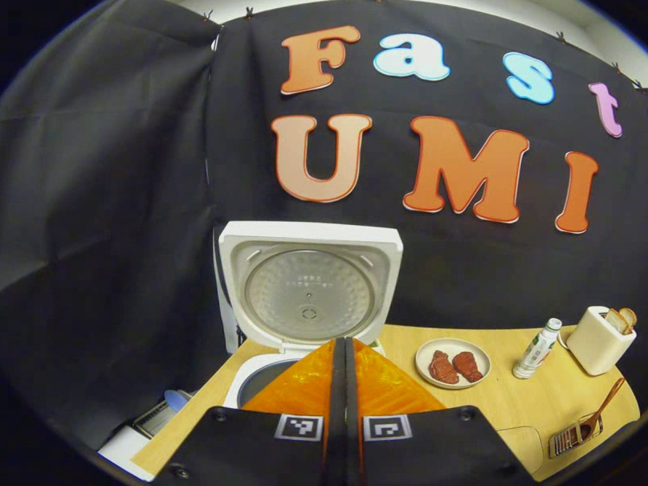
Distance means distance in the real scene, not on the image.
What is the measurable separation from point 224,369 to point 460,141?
95.5 centimetres

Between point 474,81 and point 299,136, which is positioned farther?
point 299,136

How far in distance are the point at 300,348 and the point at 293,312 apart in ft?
0.308

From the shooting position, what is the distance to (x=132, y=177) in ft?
1.899

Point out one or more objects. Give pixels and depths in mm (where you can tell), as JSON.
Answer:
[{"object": "spoon", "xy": [593, 420]}, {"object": "white rice cooker", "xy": [308, 292], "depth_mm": 373}]

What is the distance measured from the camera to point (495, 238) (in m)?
0.641

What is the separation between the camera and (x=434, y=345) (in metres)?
0.627

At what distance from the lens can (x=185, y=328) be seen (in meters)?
0.861

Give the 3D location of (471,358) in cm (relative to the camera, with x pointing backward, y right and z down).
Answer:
(-53.4, 38.4, 35.3)

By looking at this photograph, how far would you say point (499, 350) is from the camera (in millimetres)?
560

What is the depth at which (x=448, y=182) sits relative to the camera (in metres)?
0.657

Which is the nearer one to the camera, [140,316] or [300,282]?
[300,282]

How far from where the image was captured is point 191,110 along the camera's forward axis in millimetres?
746

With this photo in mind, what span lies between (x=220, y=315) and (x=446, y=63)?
145.9 cm

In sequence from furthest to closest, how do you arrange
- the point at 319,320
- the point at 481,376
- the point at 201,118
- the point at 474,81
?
the point at 201,118, the point at 474,81, the point at 481,376, the point at 319,320

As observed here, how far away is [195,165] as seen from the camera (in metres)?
0.849

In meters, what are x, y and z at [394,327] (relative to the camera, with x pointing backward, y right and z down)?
(-0.758, 0.222, 0.308)

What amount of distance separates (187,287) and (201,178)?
0.482m
